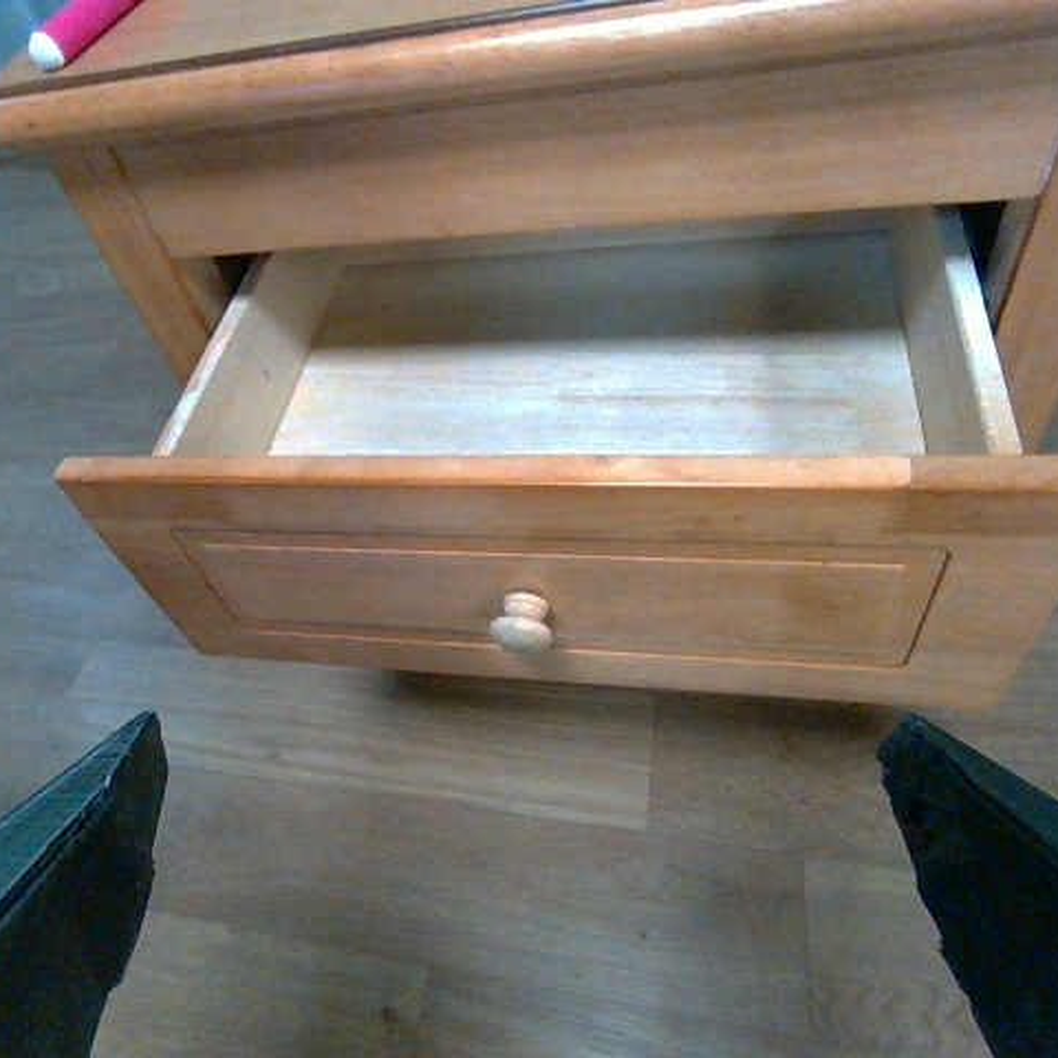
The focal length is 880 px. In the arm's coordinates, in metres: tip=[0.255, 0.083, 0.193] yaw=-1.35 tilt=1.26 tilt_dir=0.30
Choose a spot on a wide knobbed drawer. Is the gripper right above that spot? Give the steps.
Wide knobbed drawer: at (589, 598)
Spot straight below the gripper: below the image
Offset right in the image ≈ 0.008 m
Offset up in the image ≈ 0.166 m
Image right, in the arm's axes = (cos(yaw), sin(yaw)) = (cos(-1.35), sin(-1.35)) = (0.219, -0.976)
Image up, in the arm's axes = (-sin(yaw), cos(yaw)) = (0.976, 0.219)
Move = offset right × image right + offset up × image up = 0.008 × (0.219, -0.976) + 0.166 × (0.976, 0.219) = (0.164, 0.029) m
Goal = tip + move = (0.255, 0.083) + (0.164, 0.029) = (0.419, 0.112) m
Distance to move = √(0.164² + 0.029²) = 0.167 m
Lined up (within 0.02 m)? 0.167 ≥ 0.02, so no
